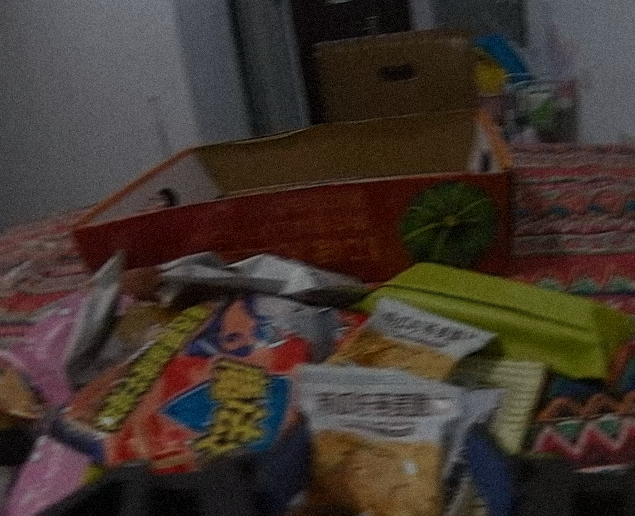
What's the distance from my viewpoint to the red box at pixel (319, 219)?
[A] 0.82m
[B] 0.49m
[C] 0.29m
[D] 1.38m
C
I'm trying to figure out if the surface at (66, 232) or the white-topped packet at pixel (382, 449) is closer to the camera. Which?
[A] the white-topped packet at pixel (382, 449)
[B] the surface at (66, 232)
A
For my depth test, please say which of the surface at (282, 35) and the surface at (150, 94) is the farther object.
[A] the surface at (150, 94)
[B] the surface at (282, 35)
B
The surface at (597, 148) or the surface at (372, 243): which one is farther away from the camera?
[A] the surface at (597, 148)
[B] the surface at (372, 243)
A
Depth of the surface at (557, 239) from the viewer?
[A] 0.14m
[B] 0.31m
B
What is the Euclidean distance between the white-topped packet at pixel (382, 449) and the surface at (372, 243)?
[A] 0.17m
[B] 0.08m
A
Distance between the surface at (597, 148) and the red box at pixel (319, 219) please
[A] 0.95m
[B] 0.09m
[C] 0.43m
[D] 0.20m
C
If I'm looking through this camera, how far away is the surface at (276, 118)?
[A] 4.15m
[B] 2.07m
A
